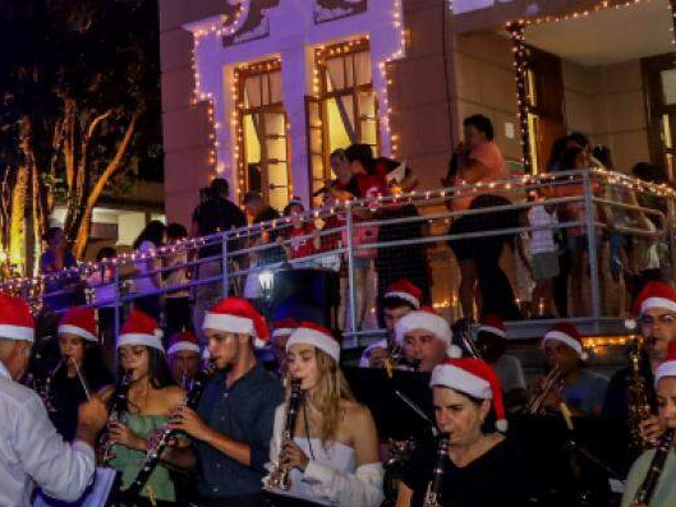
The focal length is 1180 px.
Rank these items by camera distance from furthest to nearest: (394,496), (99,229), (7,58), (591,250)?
(99,229)
(7,58)
(591,250)
(394,496)

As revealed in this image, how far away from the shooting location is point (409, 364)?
27.3 feet

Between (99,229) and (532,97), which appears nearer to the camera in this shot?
(532,97)

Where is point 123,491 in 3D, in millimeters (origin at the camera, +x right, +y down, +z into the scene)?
(-1081, 1194, 5947)

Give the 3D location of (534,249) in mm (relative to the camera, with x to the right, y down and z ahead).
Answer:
(1827, -46, 11369)

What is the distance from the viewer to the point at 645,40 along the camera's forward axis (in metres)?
16.9

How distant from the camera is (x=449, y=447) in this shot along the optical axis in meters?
5.16

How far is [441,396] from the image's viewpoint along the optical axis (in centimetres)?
517

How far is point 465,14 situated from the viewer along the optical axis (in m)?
15.3

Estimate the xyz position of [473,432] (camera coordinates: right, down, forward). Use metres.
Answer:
(0.56, 0.75, 5.11)

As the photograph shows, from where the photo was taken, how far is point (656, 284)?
7.35 metres

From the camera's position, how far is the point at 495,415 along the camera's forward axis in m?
5.40

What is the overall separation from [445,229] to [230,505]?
21.1 feet

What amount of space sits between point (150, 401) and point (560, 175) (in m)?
5.28

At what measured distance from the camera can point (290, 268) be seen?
1158cm

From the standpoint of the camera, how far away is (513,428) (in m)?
6.50

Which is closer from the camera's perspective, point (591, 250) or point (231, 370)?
point (231, 370)

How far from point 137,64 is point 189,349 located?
1712 centimetres

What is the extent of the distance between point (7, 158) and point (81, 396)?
688 inches

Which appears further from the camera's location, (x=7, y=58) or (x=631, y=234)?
(x=7, y=58)

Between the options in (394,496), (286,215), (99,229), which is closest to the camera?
(394,496)

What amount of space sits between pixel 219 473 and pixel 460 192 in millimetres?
5868

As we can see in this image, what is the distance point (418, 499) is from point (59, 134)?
2054 cm
